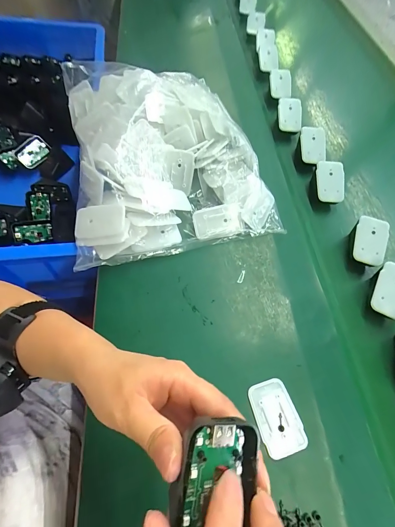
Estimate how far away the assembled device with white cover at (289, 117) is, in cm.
50.2
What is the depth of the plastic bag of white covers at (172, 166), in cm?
42.3
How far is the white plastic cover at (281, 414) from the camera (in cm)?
29.4
